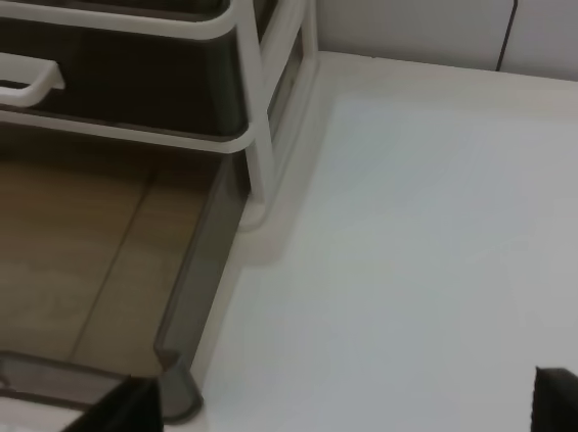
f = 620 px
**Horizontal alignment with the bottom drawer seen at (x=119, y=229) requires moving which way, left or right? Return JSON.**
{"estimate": "left"}

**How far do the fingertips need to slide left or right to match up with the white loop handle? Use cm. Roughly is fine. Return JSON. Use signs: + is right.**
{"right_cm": -16}

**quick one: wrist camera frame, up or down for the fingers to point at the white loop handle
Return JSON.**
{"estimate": "up"}

